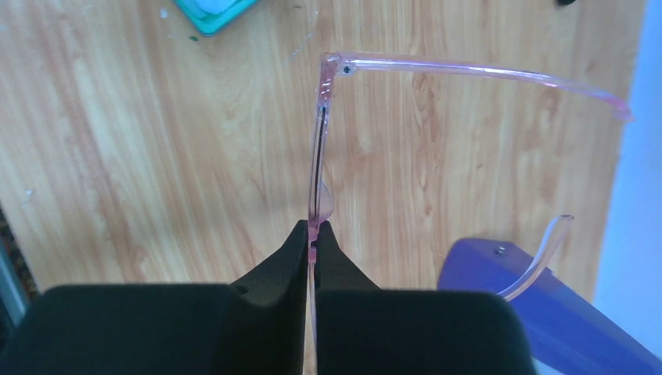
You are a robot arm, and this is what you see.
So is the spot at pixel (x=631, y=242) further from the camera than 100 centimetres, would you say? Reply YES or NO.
NO.
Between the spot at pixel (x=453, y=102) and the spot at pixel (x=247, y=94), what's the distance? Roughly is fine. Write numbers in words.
Twenty-two centimetres.
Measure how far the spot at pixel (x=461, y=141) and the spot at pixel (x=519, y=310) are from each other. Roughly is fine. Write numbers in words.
Eighteen centimetres.
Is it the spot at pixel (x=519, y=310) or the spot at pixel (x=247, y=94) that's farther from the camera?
The spot at pixel (x=519, y=310).
